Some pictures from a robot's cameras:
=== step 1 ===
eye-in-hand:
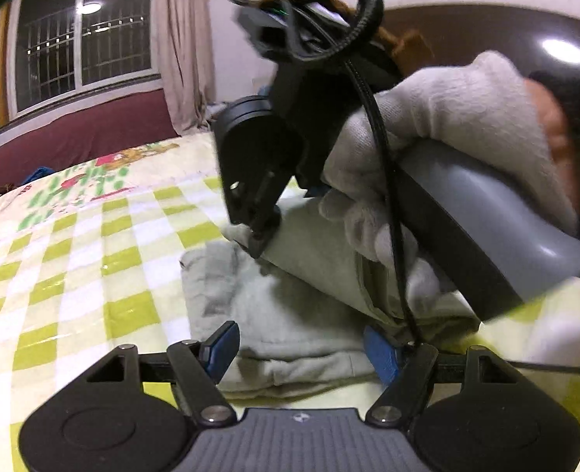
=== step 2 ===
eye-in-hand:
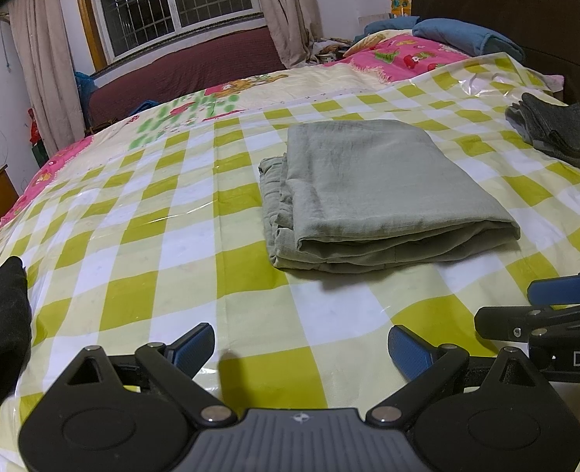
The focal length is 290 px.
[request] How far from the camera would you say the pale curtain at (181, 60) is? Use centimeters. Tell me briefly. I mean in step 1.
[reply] 174.1 cm from the camera.
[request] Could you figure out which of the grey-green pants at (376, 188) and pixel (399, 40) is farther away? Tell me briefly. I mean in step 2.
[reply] That would be pixel (399, 40).
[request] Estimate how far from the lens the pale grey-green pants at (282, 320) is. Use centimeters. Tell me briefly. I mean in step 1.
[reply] Looks like 19.7 cm.
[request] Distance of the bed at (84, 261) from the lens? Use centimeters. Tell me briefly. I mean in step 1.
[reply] The bed at (84, 261) sits about 31.9 cm away.
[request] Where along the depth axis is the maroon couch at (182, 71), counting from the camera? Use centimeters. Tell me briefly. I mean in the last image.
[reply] I'd estimate 179.8 cm.
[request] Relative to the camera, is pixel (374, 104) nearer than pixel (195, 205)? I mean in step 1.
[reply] Yep.
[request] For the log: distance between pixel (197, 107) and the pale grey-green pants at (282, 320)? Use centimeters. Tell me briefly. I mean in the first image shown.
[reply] Around 217.2 cm.
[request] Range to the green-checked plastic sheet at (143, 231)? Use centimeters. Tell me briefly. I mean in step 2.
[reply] I'd say 30.2 cm.
